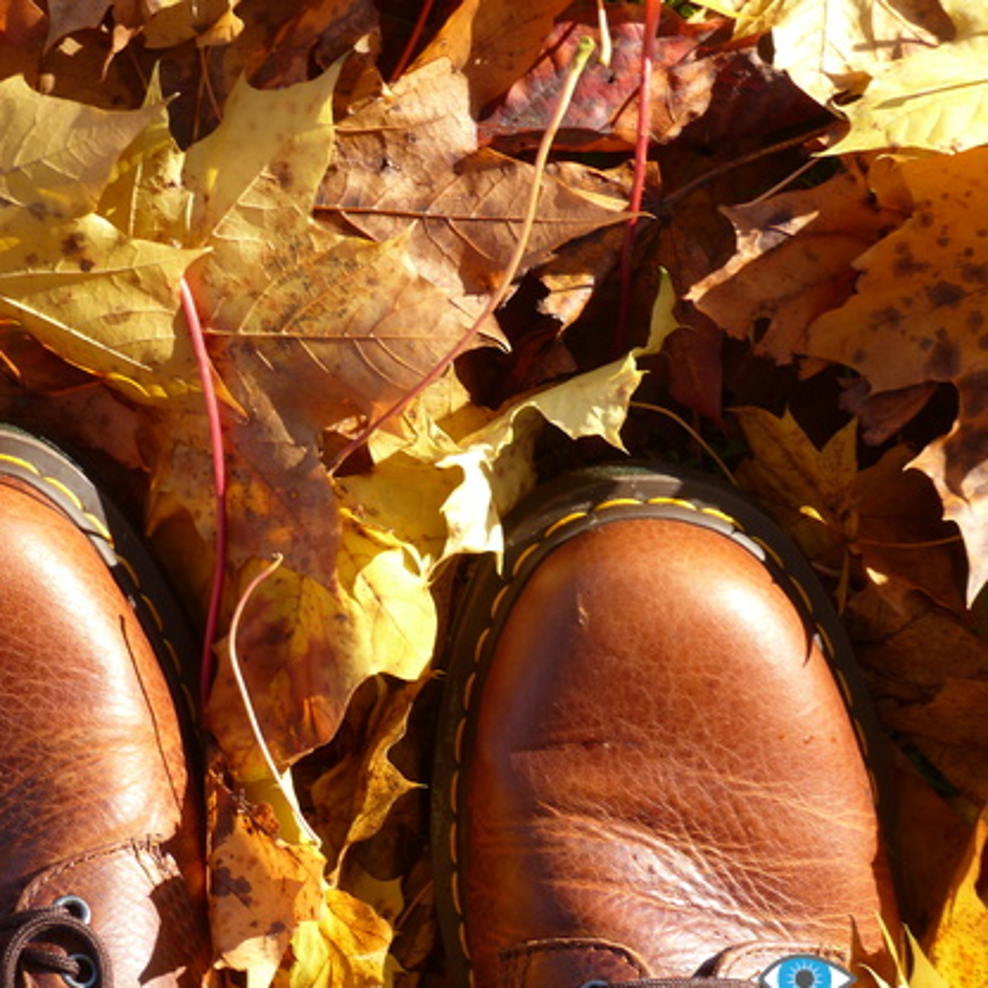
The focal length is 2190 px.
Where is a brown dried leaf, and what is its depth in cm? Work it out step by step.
Pixel: (447, 186)
Edge pixels: (338, 129), (559, 245)
Apparent size = sqrt((559 - 338)^2 + (245 - 129)^2) = 250 px
Physical size ≈ 6.9 cm
Distance from the camera = focal length * physical size / apparent size = 2190 * 6.9 / 250 = 60.4 cm
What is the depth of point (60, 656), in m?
0.608
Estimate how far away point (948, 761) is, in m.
0.652
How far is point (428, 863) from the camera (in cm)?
66.1
